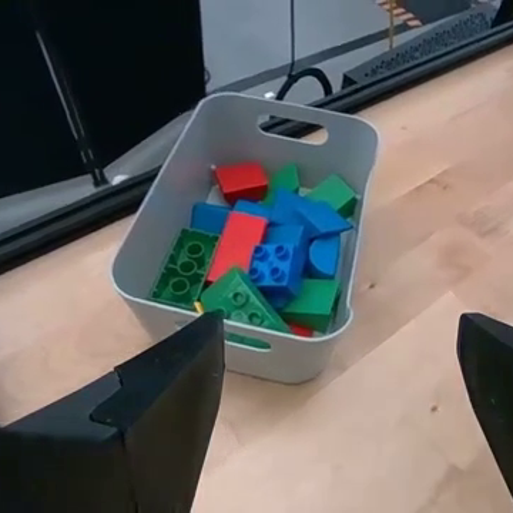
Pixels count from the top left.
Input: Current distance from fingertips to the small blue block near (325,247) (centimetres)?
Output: roughly 23.5 centimetres
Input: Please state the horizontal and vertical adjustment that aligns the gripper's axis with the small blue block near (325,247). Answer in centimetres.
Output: 0.9 centimetres to the right, then 5.2 centimetres down
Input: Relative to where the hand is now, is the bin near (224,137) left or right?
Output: left
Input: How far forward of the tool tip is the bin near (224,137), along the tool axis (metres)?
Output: roughly 0.299 metres
